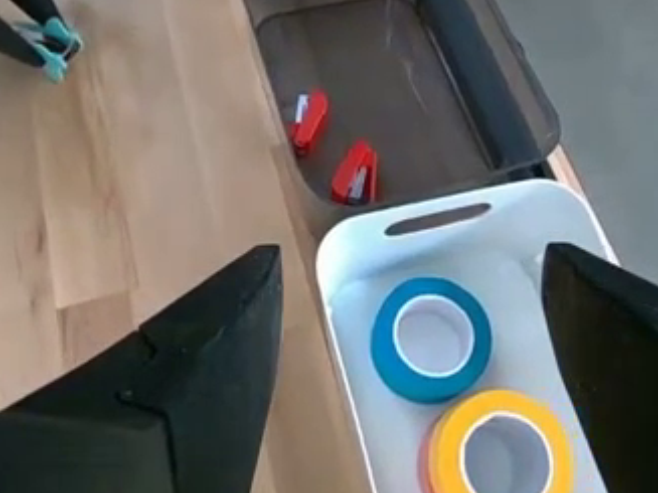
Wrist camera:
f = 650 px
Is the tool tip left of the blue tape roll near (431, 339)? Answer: Yep
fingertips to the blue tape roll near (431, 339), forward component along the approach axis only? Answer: Along the tool axis, the blue tape roll near (431, 339) sits beyond the tool tip by 0.192 m.
